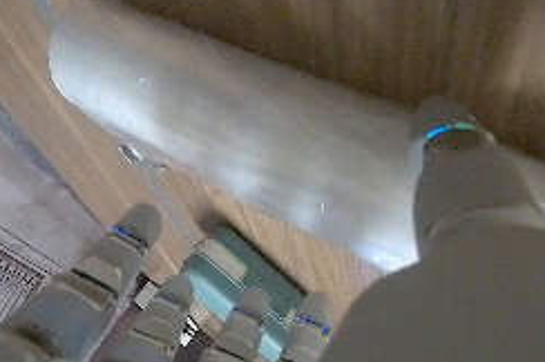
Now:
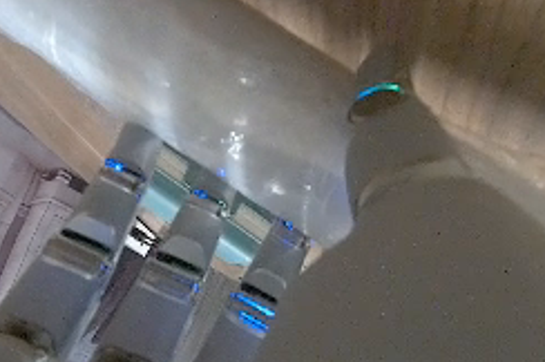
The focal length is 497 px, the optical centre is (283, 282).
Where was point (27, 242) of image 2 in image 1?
hidden
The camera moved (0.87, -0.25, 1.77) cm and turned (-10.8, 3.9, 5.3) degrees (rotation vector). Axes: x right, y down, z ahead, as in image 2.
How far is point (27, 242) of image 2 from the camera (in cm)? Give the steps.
Match in image 1: hidden, so can't triangulate
Depth ~ 80.5 cm
